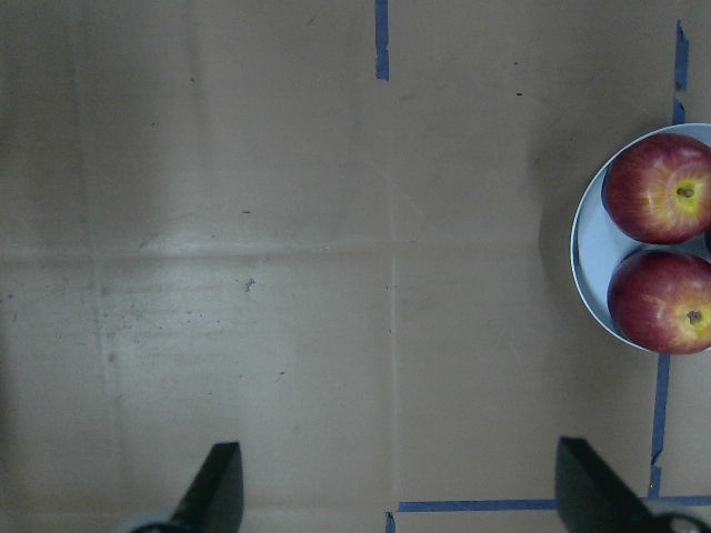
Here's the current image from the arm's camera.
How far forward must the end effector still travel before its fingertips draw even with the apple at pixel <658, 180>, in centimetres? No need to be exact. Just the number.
20
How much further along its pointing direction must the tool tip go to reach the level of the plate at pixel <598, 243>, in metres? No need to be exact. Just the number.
0.26
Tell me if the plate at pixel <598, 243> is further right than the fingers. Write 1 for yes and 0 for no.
1
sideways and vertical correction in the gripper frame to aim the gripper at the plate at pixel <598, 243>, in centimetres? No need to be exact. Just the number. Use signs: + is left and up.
(-18, 5)
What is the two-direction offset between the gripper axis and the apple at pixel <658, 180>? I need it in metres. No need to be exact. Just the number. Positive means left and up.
(-0.19, 0.10)
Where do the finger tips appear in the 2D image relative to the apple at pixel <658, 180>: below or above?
below
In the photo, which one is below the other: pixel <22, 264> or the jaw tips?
the jaw tips
